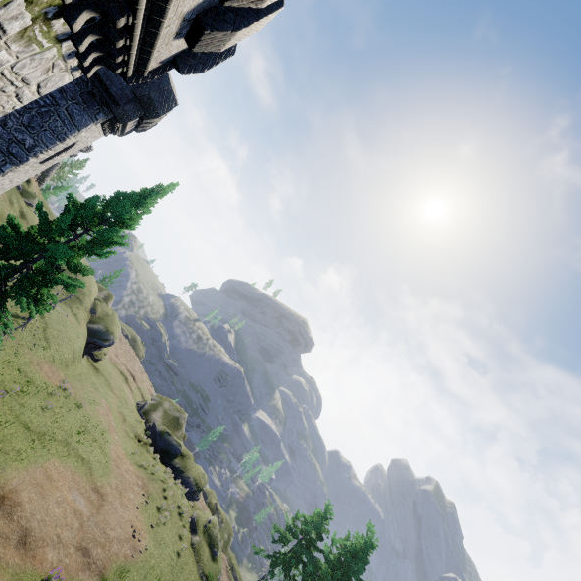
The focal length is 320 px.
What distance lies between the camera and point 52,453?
847 inches

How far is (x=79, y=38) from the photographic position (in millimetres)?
5142

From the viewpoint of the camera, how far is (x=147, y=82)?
15780 millimetres

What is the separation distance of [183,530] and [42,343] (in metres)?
21.7

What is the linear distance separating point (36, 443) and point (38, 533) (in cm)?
658

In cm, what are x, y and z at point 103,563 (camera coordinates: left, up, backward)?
(1124, -1641, -1923)

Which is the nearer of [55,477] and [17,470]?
[17,470]

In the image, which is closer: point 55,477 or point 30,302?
point 30,302

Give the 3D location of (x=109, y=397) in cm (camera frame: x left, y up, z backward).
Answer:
(2300, -1361, -4048)

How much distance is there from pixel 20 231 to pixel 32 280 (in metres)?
2.27

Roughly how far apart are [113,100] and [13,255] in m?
8.69

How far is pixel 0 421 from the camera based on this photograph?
18.4 m

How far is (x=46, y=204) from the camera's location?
203ft

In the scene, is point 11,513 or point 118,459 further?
point 118,459

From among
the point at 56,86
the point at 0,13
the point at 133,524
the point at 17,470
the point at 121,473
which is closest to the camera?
the point at 0,13

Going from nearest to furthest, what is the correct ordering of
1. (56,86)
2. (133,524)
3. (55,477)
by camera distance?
(56,86)
(55,477)
(133,524)

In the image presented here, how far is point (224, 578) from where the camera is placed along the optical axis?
5087 centimetres

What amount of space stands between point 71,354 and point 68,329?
4.20 metres

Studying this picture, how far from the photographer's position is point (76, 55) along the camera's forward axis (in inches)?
233

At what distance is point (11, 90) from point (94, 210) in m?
9.59

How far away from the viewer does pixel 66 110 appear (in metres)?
15.2

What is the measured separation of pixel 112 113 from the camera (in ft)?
52.7

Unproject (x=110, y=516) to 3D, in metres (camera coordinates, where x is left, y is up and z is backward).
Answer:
(12.62, -15.87, -22.41)
